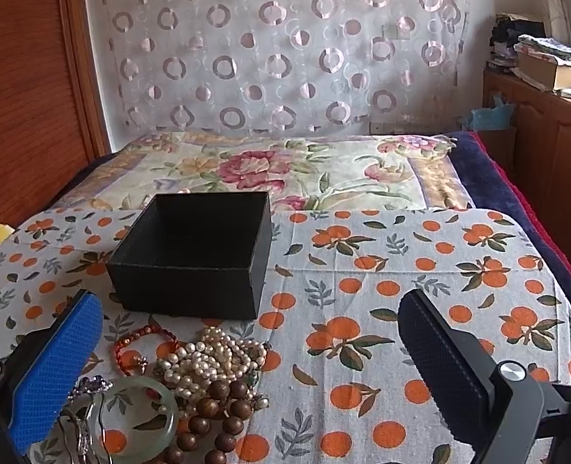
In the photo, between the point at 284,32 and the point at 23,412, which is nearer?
the point at 23,412

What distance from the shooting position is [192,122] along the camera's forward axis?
2181mm

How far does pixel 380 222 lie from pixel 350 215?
1.43 inches

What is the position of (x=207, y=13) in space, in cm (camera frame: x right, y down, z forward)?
(-43.7, -126.4, 181.4)

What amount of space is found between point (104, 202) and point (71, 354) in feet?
3.343

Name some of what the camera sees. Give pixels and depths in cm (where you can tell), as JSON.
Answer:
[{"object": "red bead bracelet", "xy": [140, 347]}, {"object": "pale green bangle", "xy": [137, 421]}, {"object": "floral bedspread", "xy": [270, 167], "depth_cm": 124.2}, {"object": "pearl necklace", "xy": [214, 359]}, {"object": "open black box", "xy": [196, 261]}, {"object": "brown wooden bead string", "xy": [208, 436]}]

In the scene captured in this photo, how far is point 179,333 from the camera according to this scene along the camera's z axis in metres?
0.290

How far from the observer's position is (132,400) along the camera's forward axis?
0.232 m

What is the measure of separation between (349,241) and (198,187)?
85.9cm

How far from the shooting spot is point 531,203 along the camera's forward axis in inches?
58.95

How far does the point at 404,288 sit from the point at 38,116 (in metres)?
1.238

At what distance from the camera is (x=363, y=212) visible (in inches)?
16.92

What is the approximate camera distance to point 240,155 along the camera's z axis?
1.347 meters

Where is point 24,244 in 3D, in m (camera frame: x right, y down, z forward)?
(-0.351, 0.027, 0.406)

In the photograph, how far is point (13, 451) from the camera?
43mm

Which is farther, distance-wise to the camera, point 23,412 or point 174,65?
point 174,65

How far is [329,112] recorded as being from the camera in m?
2.095

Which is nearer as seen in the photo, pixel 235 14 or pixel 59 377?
pixel 59 377
